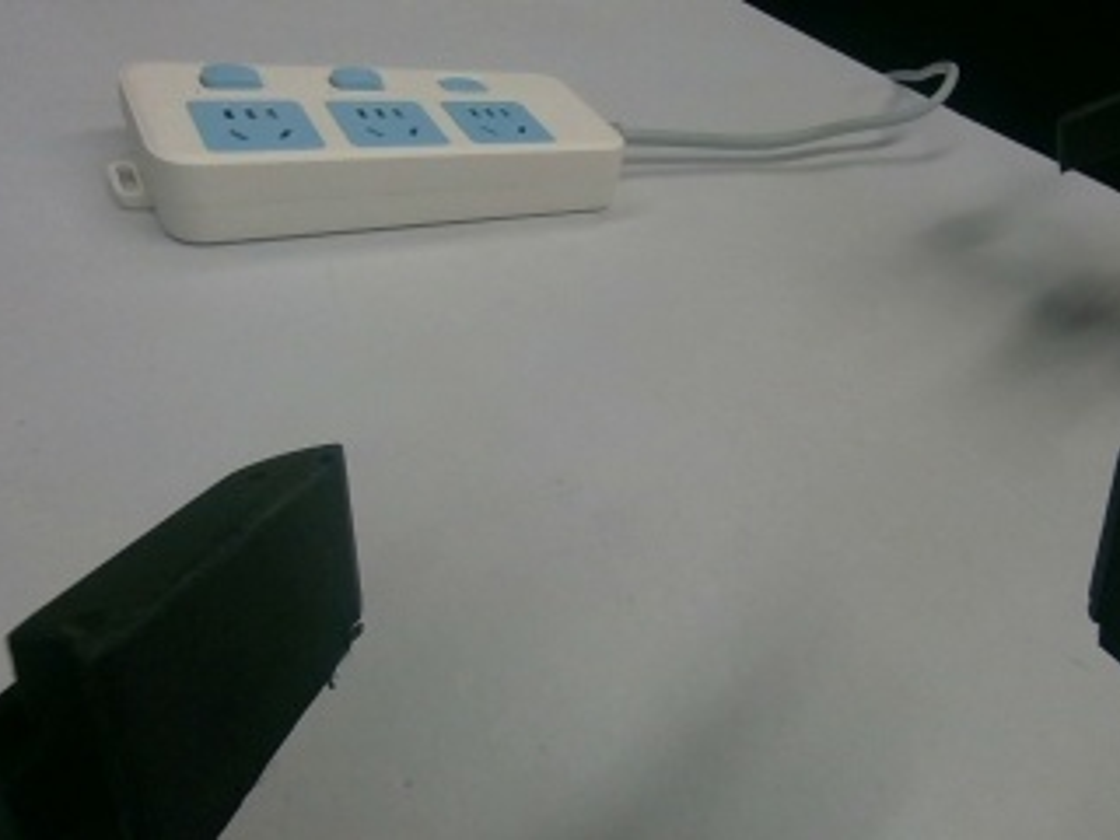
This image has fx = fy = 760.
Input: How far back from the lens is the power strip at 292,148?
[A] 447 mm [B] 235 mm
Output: B
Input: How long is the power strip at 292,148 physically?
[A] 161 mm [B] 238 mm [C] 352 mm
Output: A
